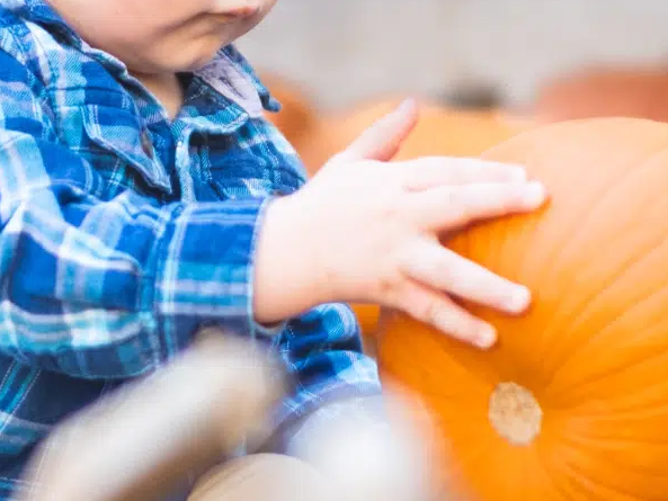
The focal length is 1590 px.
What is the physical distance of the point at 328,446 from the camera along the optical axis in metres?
1.26

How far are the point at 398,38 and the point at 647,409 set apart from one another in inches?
122

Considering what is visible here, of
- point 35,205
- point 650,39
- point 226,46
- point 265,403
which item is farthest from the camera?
point 650,39

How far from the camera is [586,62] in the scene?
4.08m

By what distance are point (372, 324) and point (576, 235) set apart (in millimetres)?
544

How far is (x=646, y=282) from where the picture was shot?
1.16m

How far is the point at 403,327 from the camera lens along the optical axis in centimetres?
120

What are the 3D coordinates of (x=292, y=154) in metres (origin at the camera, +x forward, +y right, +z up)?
(1.49, -0.04, 0.09)

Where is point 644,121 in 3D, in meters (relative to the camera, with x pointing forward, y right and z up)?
(1.26, 0.24, 0.10)

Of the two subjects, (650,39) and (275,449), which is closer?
(275,449)

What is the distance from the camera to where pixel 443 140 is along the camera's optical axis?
193 cm

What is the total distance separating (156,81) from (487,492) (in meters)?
0.45

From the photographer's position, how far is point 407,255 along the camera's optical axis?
1.08 meters

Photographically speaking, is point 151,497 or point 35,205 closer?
point 151,497

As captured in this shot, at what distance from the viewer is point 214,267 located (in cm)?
104

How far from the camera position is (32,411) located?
3.90 feet

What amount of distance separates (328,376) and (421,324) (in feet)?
0.82

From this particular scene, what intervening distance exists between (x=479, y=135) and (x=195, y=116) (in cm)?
65

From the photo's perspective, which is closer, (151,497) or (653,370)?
(151,497)

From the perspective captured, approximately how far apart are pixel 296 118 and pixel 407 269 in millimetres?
1825

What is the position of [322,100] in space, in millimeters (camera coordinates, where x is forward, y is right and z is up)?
(4193, -30, 395)

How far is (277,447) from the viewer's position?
1359 millimetres

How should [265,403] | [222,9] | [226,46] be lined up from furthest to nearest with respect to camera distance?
1. [226,46]
2. [222,9]
3. [265,403]
